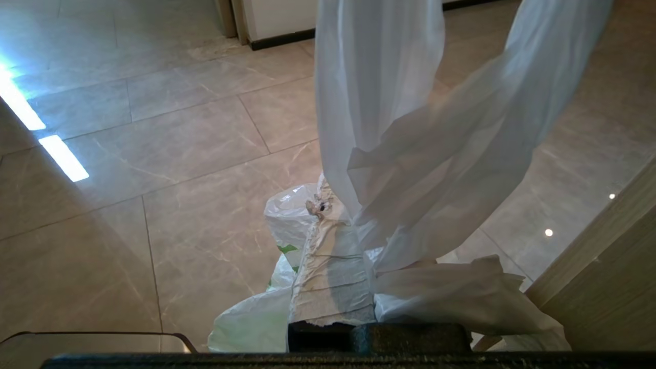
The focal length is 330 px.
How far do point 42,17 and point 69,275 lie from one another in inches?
82.59

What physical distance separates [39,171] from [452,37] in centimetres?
198.6

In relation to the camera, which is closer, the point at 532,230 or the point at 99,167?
the point at 532,230

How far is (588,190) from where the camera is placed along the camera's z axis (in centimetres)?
106.0

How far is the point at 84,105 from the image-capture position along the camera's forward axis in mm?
1353

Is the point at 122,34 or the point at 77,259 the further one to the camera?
the point at 122,34

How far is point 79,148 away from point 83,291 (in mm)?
602

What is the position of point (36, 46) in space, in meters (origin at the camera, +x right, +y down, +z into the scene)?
(-1.567, -0.745, 1.758)

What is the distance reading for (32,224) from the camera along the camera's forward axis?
93.8 centimetres

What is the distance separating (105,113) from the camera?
51.53 inches

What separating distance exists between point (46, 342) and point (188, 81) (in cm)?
124.7

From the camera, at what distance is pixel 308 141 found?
119.4 cm

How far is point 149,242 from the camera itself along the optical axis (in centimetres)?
89.3

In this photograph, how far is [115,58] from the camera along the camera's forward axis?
1.65 meters

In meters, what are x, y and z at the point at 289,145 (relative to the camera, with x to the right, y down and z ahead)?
(-0.140, -0.141, 1.179)

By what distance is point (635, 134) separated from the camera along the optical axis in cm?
125.9

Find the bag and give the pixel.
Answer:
(409, 154)

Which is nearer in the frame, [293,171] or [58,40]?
[293,171]
